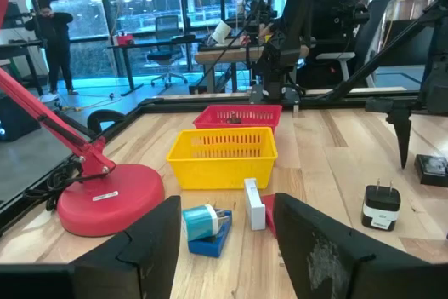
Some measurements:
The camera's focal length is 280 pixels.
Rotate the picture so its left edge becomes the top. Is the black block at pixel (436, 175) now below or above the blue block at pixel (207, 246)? Below.
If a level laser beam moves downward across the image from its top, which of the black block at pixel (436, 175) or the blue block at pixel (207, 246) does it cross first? The black block.
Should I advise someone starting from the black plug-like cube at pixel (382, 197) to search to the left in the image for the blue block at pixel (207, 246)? Yes.
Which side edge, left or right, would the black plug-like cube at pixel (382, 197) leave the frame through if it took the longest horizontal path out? Left.
